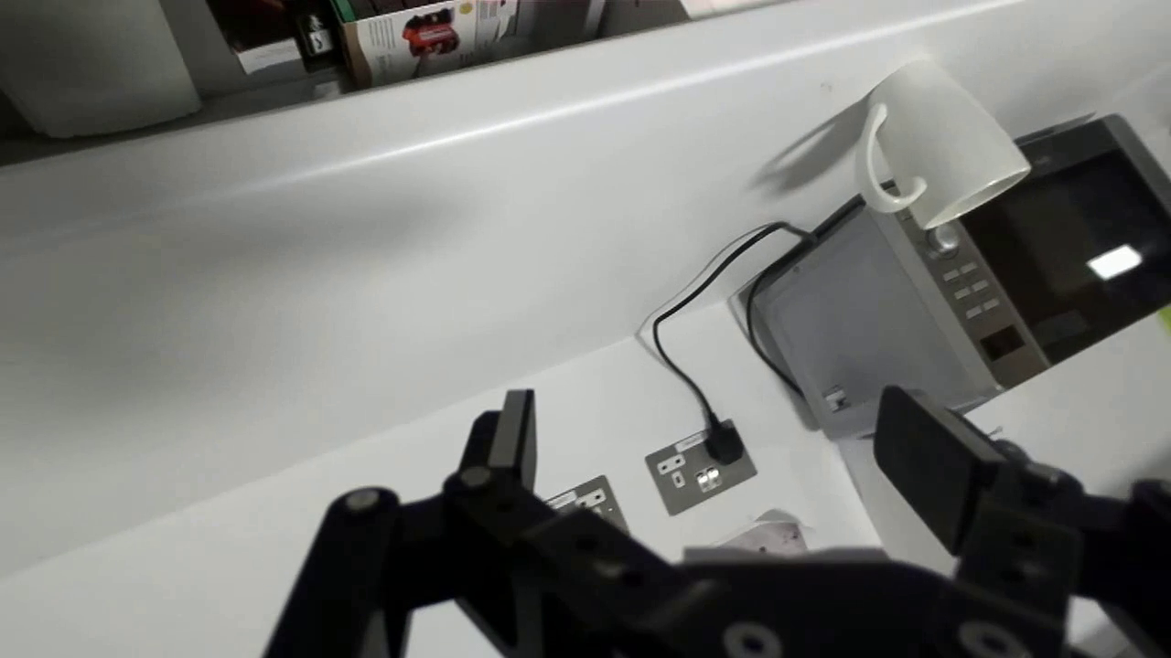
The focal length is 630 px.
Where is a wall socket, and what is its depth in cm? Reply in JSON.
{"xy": [700, 465], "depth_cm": 86.6}
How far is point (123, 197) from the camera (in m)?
0.25
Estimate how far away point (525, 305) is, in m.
0.56
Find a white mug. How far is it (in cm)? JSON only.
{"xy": [947, 151], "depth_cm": 41.0}
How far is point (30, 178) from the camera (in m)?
0.24
